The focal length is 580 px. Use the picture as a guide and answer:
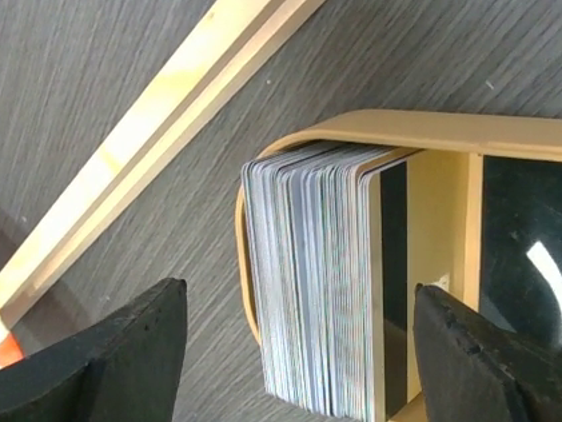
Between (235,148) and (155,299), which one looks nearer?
(155,299)

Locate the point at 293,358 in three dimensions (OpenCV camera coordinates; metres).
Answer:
(0.004, 0.048, 0.188)

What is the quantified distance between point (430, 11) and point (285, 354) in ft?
0.40

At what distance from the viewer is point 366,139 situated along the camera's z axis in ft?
0.55

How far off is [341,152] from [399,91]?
1.71 inches

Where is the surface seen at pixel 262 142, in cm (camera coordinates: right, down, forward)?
(-0.7, -2.8, 23.8)

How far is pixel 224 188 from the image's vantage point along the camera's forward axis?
0.26 metres

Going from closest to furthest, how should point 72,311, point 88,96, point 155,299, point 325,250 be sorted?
1. point 155,299
2. point 325,250
3. point 88,96
4. point 72,311

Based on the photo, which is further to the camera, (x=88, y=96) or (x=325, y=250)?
(x=88, y=96)

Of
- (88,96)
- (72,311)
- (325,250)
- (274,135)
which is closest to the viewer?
(325,250)

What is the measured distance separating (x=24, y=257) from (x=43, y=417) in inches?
9.29

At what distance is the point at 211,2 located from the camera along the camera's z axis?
0.751 ft

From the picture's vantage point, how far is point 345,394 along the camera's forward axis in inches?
7.14

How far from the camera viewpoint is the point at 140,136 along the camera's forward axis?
8.33 inches

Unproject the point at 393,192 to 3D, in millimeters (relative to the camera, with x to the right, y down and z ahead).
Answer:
(32, -5, 162)

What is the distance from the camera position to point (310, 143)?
19.0 cm

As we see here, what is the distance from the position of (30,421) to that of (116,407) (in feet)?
0.10

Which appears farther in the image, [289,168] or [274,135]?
[274,135]

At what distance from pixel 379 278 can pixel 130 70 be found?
0.531ft

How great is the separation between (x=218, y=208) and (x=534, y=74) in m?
0.15

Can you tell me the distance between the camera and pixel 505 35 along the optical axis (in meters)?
0.17

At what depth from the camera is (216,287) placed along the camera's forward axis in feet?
0.93

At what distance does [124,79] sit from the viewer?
0.27 metres
